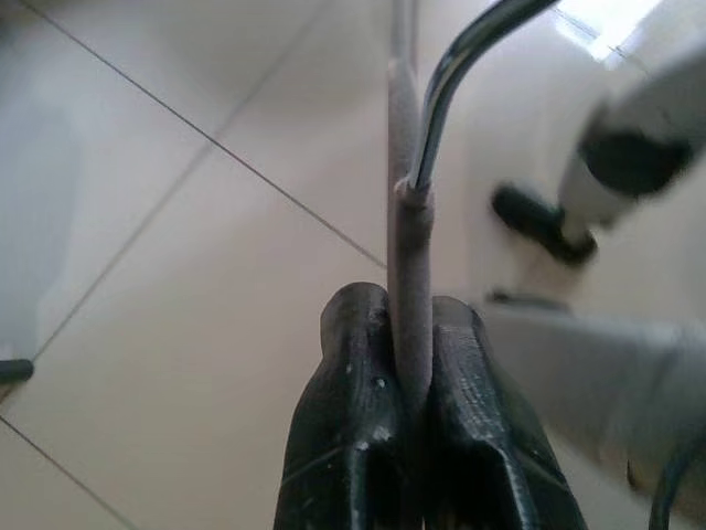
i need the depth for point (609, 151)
405 millimetres
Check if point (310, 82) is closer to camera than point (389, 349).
No
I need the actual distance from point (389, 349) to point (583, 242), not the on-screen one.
750 millimetres
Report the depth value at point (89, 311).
761 millimetres
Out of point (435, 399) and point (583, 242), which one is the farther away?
Point (583, 242)
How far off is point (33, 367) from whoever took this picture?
742 millimetres
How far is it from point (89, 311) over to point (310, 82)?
559 millimetres
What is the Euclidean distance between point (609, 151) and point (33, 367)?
886 millimetres
